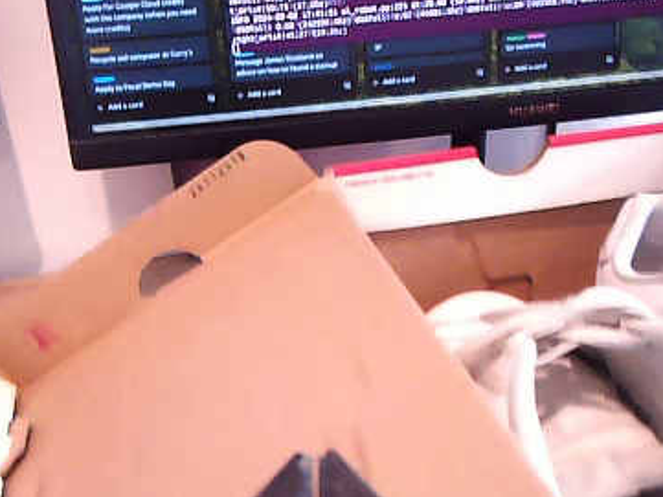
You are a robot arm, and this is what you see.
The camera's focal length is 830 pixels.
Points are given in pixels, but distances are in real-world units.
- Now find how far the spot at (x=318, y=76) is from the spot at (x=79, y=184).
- 209 mm.
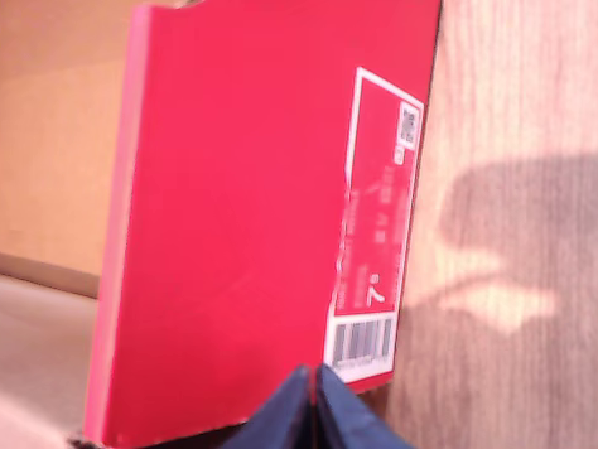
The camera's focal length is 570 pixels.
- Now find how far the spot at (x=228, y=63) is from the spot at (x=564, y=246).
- 108 mm.
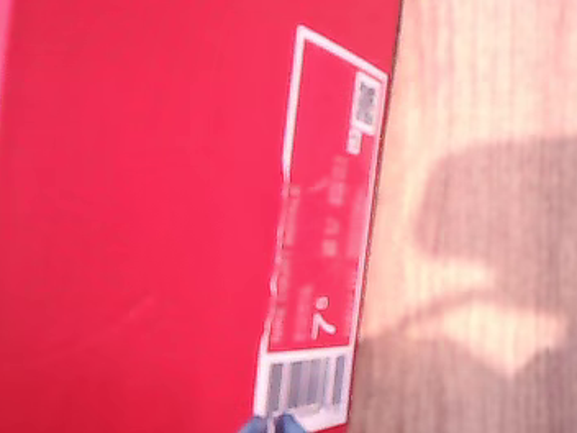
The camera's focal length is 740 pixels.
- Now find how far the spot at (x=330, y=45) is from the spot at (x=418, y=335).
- 74 mm.
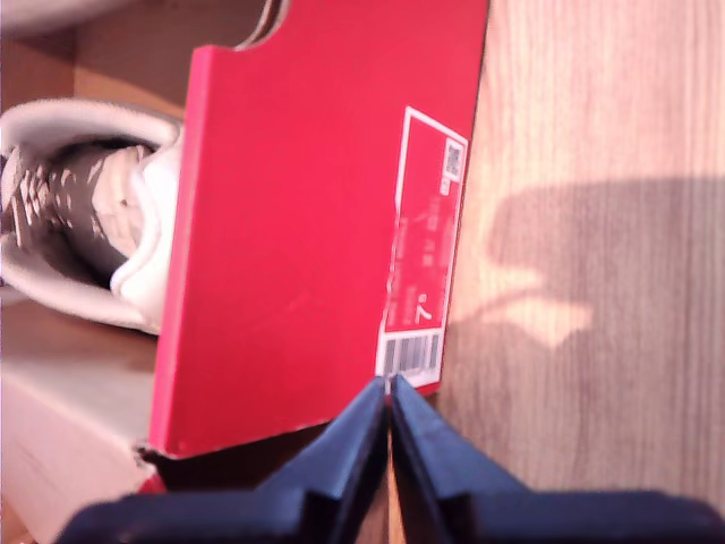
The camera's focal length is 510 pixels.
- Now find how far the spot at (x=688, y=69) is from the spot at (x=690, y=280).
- 61 mm.
